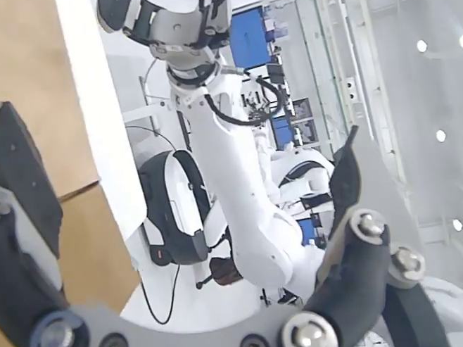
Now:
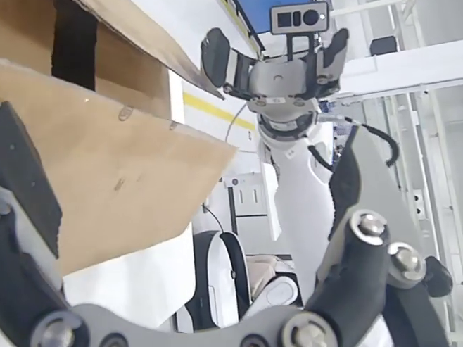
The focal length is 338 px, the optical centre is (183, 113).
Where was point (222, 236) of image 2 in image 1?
[175, 154]
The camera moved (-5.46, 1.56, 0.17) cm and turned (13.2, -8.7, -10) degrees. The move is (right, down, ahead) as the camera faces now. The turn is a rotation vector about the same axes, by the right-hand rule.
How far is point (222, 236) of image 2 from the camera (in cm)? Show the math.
Match in image 1: (175, 154)
Lens distortion: small
Without the rotation = (175, 154) rotated by (-13.2, 8.7, 10) degrees = (213, 240)
Disparity in x = 213 − 222 = -9 px, too small to triangulate
Depth by eye ≈ 202.6 cm
